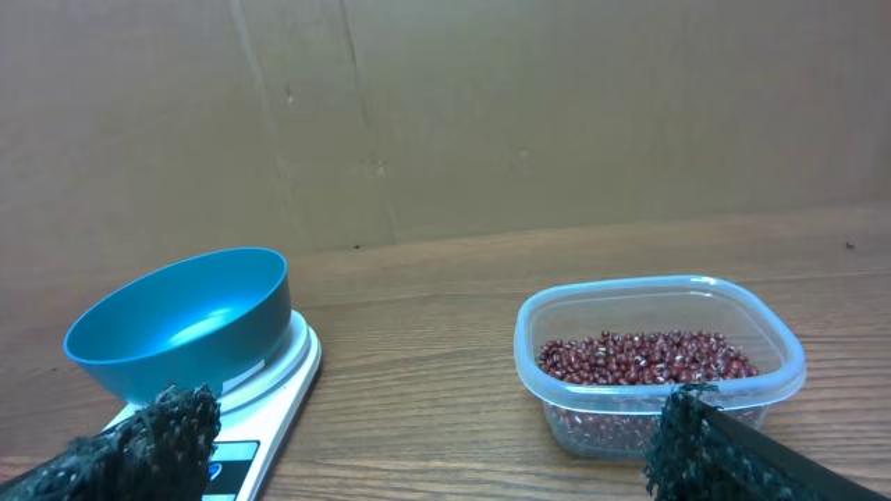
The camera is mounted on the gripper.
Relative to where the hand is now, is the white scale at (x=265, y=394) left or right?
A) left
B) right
A
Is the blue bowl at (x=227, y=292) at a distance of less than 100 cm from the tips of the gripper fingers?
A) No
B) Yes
B
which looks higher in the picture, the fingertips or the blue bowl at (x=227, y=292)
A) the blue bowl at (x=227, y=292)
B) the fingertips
A
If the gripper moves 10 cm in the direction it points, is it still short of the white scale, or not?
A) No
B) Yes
B
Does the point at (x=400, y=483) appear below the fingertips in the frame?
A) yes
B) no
A
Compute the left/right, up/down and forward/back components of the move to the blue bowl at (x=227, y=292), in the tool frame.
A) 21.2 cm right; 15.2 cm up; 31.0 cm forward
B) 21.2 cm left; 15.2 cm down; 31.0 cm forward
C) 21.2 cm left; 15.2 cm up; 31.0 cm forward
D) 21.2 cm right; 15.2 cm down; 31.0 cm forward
B
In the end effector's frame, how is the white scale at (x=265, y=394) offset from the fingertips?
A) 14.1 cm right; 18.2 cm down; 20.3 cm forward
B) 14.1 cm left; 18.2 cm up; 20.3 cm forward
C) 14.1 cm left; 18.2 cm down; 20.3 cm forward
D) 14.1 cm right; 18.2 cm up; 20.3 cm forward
C
